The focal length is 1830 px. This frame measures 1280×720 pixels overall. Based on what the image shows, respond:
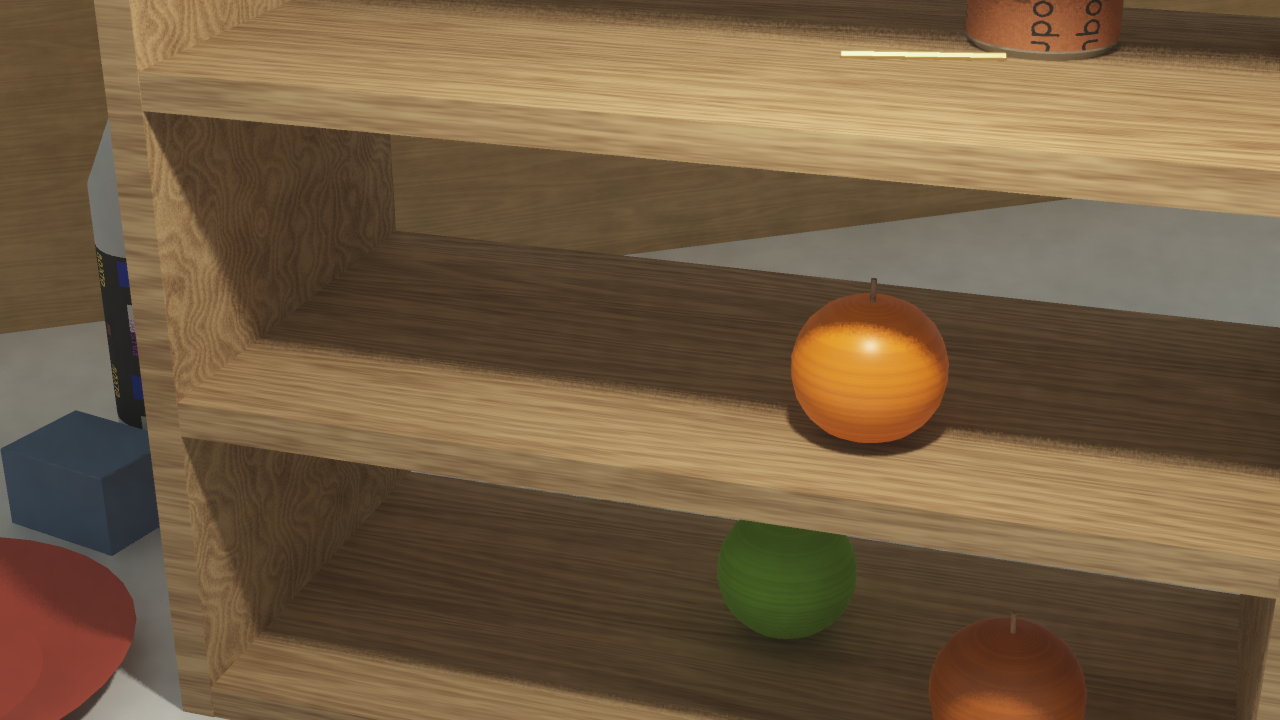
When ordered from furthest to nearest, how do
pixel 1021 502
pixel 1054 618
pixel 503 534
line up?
pixel 503 534, pixel 1054 618, pixel 1021 502

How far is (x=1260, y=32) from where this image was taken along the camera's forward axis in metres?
0.820

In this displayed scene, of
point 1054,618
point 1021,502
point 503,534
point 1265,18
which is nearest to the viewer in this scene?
point 1021,502

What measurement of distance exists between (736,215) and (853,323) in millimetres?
740

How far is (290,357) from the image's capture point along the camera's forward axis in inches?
34.39

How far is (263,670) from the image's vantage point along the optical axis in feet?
2.964

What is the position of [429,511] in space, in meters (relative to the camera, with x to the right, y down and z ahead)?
(-0.121, 0.087, 1.051)

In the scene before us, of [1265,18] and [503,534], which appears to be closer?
[1265,18]

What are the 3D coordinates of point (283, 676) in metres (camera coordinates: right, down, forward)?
(-0.175, 0.155, 0.899)

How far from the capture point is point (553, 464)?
0.779 metres

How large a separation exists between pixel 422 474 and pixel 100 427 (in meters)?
0.190

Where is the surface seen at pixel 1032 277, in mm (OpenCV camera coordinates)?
(305, -64, 1426)

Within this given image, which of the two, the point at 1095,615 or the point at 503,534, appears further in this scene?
the point at 503,534

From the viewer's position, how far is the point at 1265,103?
71.7 centimetres

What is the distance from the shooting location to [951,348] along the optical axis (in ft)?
2.889

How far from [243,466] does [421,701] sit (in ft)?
0.471

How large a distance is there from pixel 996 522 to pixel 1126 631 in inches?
9.59

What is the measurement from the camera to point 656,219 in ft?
4.826

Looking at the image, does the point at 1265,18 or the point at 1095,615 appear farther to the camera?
the point at 1095,615

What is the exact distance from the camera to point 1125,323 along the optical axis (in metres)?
0.908

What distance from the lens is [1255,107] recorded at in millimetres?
712

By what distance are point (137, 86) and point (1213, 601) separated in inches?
23.45

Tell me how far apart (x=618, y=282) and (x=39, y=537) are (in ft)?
1.238
